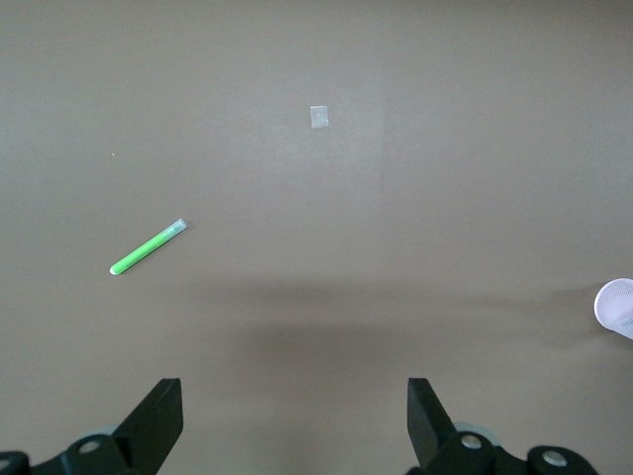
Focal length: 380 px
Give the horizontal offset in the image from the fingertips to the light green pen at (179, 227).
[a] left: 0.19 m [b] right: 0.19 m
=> [a]
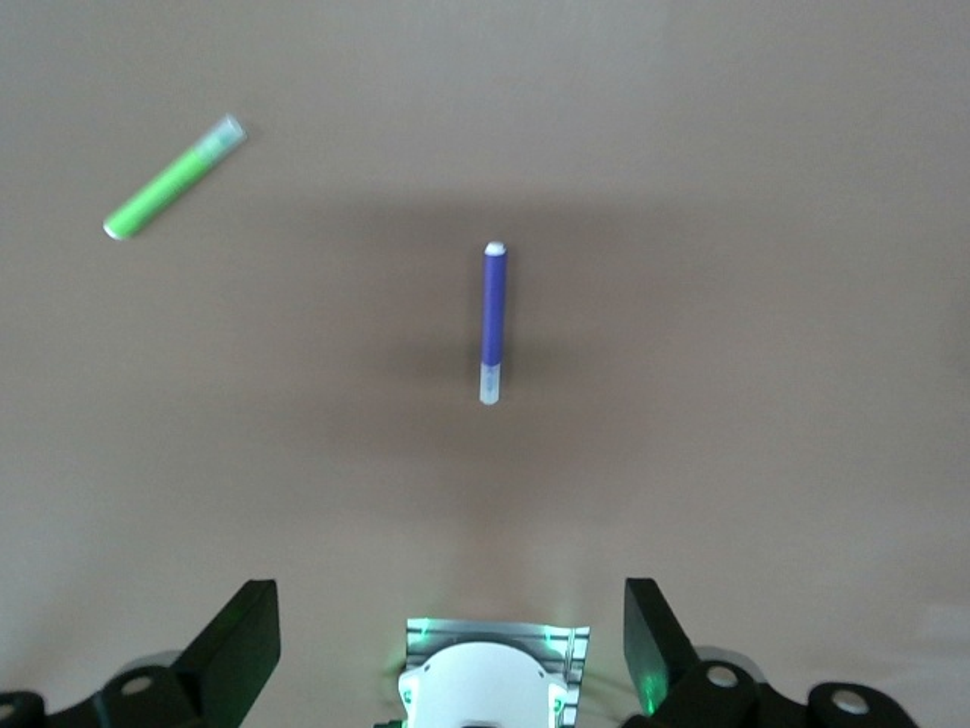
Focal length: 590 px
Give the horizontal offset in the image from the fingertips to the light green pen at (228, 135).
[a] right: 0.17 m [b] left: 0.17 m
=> [b]
